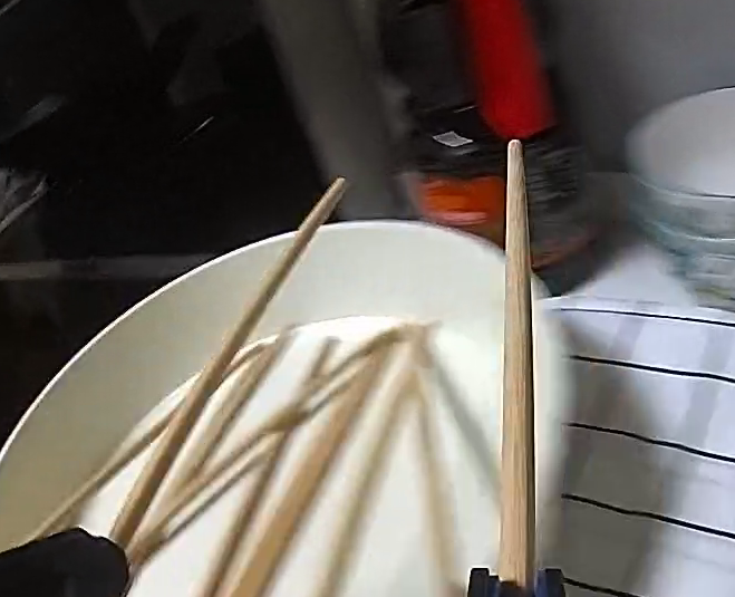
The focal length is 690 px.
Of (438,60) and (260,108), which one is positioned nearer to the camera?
(438,60)

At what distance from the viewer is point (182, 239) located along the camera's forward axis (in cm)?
59.5

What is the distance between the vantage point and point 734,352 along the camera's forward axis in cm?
28.9

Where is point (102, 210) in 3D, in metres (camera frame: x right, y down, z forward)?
(-0.263, -0.095, 0.642)

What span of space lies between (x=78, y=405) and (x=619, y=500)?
29.5cm

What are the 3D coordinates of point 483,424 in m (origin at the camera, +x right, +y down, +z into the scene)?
(0.051, 0.056, 0.298)

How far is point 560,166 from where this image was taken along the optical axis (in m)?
0.36

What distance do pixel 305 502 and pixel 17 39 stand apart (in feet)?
1.70

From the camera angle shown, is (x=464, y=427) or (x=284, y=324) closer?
(x=464, y=427)

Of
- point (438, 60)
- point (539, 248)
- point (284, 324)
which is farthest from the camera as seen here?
point (284, 324)

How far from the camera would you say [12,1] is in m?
0.52

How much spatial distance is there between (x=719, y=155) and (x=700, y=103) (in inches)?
1.54

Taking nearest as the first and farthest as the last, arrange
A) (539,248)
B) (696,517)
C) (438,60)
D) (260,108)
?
(696,517) → (438,60) → (539,248) → (260,108)

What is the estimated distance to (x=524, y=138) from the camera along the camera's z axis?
0.34 meters

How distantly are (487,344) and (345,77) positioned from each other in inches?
9.37

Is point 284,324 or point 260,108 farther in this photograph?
point 260,108

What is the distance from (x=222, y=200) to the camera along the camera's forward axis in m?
0.53

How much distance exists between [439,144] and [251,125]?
0.16 meters

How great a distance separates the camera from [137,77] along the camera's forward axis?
0.49 meters

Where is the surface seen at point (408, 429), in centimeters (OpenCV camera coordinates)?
(1.9, 6.0, 31.1)

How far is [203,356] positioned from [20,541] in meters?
0.16

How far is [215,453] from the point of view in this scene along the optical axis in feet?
1.14

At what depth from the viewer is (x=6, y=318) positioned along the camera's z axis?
0.43 metres
